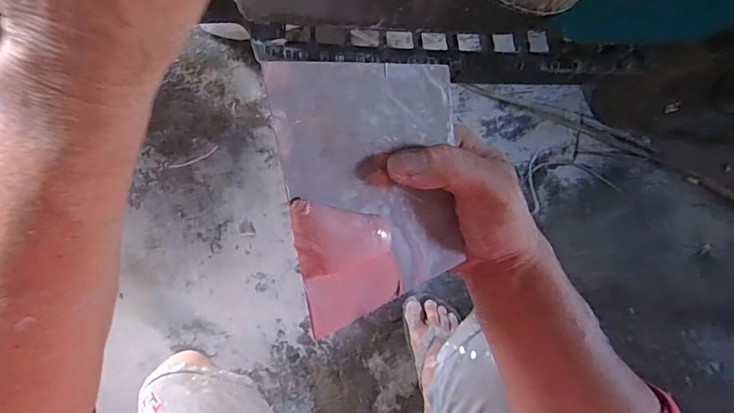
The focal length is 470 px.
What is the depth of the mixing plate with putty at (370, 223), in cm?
24.3
